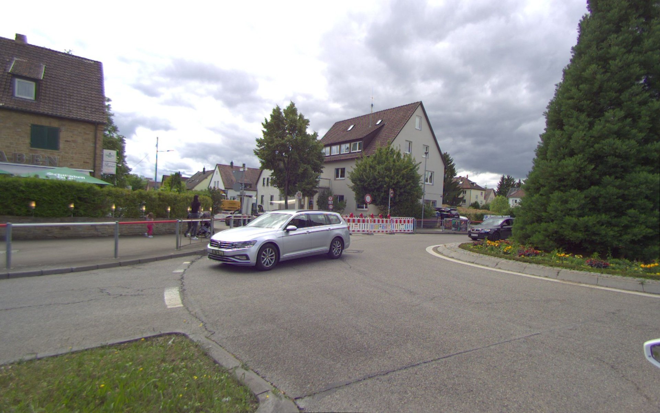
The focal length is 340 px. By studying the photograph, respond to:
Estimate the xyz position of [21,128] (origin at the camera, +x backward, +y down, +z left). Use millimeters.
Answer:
(-20939, -4768, 19254)

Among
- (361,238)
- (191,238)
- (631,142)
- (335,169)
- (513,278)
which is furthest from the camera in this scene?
(335,169)

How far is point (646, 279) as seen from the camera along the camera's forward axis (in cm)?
745

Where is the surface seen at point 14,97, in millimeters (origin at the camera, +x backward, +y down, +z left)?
(-20938, -6587, 19686)

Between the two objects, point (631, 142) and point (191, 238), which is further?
point (191, 238)

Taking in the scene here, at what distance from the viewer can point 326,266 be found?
28.1 ft

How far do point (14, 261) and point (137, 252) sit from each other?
2.47 m

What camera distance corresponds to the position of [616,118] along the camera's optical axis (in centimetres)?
1073

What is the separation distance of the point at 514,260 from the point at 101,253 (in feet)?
36.4

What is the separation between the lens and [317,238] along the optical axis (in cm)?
989

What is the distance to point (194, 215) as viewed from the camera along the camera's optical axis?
44.3 ft

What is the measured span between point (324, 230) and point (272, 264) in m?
2.17

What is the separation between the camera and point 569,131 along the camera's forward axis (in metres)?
11.1

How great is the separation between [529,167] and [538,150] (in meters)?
0.66

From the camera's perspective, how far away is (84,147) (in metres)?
23.0

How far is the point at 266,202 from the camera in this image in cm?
5225

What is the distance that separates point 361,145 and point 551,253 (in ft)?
89.8

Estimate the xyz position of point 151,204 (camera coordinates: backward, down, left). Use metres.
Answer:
(-13.89, -0.17, 7.44)

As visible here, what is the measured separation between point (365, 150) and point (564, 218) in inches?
1013

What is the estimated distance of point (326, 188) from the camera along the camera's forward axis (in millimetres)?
35266

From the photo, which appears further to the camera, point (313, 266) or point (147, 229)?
point (147, 229)

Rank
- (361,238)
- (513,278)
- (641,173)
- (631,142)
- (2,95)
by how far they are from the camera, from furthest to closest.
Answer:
(2,95), (361,238), (631,142), (641,173), (513,278)

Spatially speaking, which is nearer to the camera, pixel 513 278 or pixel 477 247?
pixel 513 278
